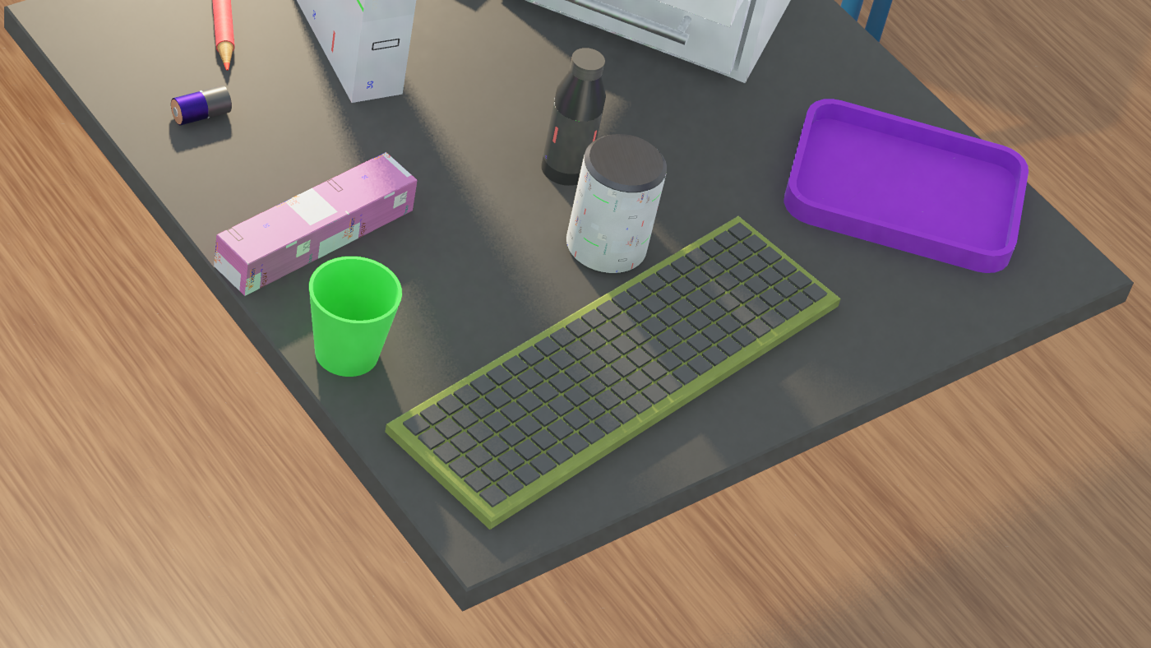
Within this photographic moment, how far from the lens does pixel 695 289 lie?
2.333 meters

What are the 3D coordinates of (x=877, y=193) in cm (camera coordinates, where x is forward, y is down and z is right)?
(247.8, -12.4, 28.7)

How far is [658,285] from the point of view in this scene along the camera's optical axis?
2.324 meters

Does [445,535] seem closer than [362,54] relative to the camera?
Yes

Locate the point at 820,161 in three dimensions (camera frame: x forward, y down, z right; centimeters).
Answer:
(249.6, -15.6, 23.4)

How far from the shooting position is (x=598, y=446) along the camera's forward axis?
218.5cm

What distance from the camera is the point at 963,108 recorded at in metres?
3.984

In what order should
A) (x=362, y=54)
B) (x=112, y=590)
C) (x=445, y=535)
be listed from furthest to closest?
(x=112, y=590)
(x=362, y=54)
(x=445, y=535)

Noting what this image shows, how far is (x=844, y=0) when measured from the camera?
11.642 feet

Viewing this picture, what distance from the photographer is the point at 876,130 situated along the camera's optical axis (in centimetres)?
254.0

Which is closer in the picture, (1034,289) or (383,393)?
(383,393)

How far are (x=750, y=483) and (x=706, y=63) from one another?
3.150 feet

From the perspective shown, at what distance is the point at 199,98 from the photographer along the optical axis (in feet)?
7.828

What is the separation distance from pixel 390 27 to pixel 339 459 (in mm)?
1015

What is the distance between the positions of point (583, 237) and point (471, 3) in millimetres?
367

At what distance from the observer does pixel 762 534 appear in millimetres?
3330

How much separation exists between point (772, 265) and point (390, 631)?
95.8 centimetres
